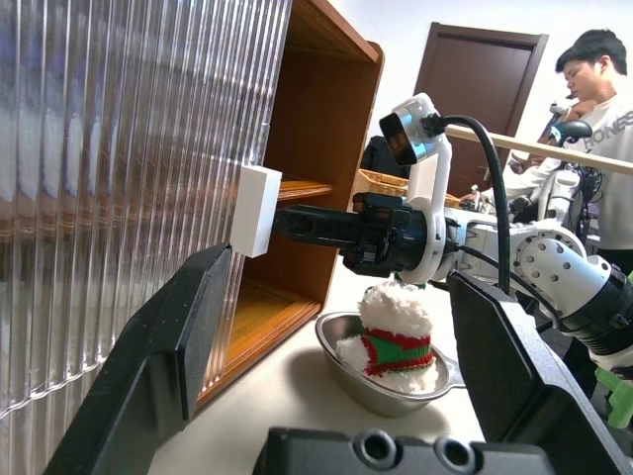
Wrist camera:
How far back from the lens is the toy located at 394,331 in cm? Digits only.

36.7

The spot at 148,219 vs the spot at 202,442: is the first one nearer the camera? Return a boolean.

True

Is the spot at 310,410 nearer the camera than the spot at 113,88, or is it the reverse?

spot at 113,88

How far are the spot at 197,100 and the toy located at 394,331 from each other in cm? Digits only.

26.5

